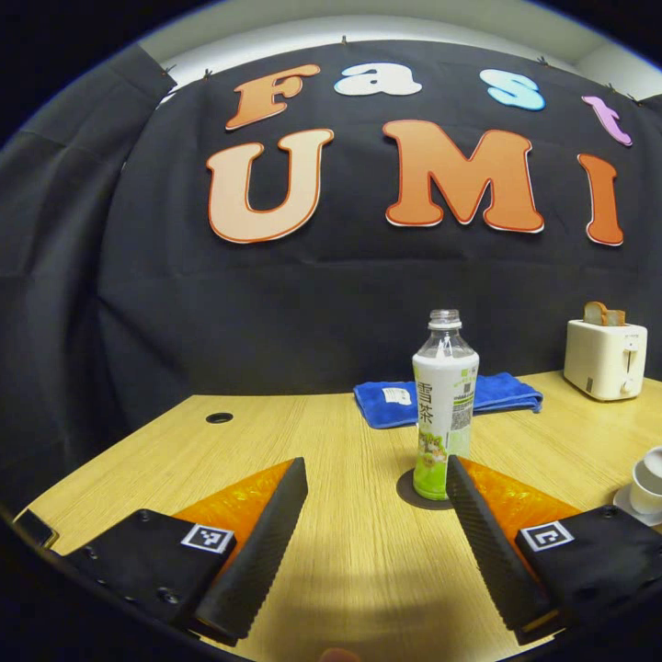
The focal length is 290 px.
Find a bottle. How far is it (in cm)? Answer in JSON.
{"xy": [444, 359], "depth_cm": 24.0}
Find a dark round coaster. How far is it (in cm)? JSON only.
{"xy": [412, 497], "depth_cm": 27.0}
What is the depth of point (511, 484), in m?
0.103
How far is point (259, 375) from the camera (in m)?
0.619
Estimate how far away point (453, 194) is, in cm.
54.9
